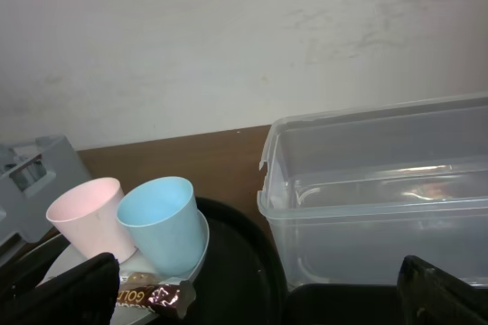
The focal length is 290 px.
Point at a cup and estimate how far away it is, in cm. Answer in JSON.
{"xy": [173, 224], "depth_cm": 25.5}
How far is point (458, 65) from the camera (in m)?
0.53
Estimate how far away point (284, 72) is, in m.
0.57
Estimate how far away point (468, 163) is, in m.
0.37
